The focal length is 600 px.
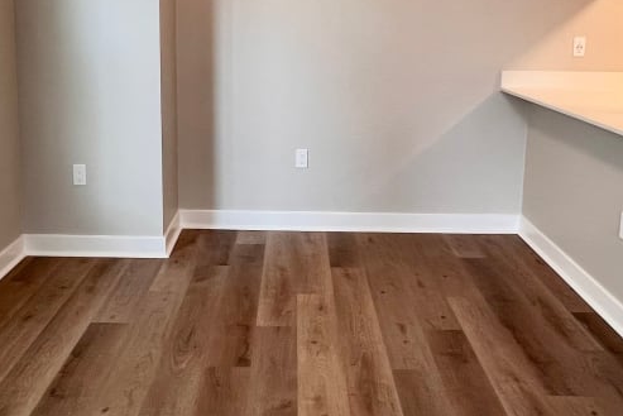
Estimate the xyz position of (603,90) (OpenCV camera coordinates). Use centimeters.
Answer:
(170, -71, 349)

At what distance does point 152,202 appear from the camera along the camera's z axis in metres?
3.31

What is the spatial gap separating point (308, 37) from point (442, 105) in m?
0.91

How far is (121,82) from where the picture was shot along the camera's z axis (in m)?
3.07

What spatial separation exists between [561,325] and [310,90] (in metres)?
1.79

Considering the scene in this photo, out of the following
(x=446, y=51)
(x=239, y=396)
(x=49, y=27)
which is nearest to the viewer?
(x=239, y=396)

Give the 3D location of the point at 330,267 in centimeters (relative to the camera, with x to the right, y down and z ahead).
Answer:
(9, 28, 334)

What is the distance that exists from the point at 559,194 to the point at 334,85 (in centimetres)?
139

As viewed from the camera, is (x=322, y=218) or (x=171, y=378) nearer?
(x=171, y=378)

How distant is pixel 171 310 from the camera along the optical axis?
285 centimetres

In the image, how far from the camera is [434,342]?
8.80ft

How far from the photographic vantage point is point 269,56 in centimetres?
347

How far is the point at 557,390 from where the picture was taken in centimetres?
240

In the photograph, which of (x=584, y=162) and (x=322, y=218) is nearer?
(x=584, y=162)

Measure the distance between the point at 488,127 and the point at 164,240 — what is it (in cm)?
203

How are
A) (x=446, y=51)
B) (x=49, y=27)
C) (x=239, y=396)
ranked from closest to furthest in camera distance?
(x=239, y=396) → (x=49, y=27) → (x=446, y=51)

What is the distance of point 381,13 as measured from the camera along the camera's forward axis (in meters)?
3.41

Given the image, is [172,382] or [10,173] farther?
[10,173]

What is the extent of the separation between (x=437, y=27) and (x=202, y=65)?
56.2 inches

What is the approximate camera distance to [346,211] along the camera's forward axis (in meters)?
3.82

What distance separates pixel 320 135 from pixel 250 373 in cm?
165

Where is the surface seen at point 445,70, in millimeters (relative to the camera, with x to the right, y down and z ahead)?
(802, -851, 3535)

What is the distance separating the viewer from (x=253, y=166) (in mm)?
3704
